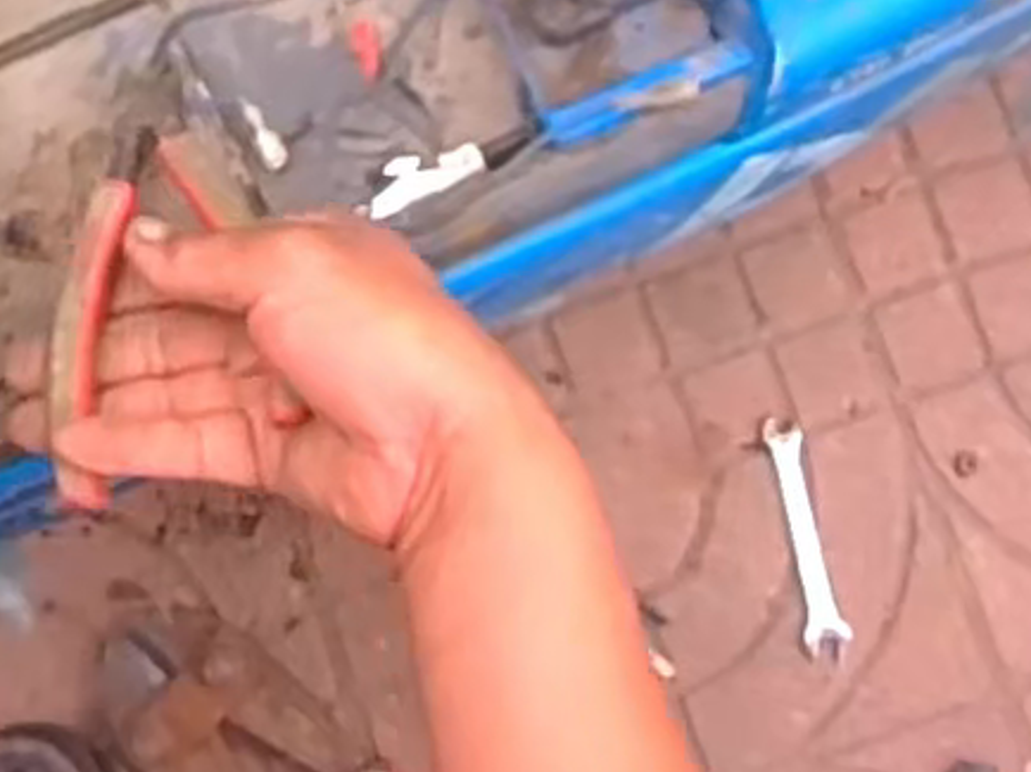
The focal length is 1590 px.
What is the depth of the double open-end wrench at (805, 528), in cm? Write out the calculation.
Edges: (783, 423), (832, 658)
True size across the view ≈ 11.5 cm
Size in pixels = √((832 − 783)² + (658 − 423)²) = 240 px
Distance from the camera = focal length × true size / size in pixels = 1590 × 11.5 / 240 = 76.2 cm
